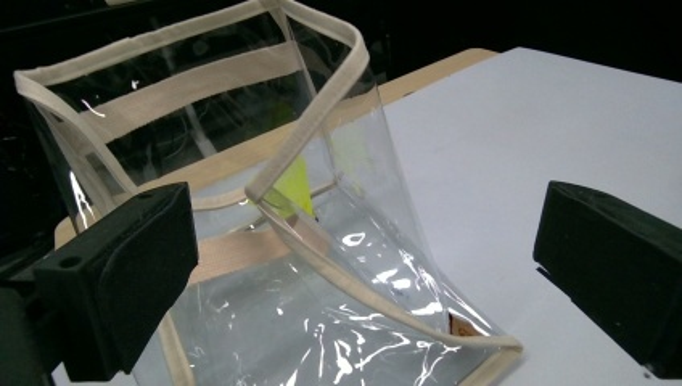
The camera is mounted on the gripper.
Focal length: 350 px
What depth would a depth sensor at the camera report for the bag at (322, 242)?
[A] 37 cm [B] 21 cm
B
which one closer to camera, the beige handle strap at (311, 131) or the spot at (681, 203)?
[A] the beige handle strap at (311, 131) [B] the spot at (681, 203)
A
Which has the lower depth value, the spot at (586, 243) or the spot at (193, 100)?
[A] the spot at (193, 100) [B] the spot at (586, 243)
B
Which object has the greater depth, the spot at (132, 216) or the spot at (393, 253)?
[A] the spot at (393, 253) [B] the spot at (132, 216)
A
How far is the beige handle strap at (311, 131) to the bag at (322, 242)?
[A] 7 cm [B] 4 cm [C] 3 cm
A
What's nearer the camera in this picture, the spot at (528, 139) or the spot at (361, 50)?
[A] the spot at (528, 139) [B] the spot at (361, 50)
B
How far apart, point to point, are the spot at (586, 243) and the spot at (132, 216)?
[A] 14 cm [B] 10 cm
B
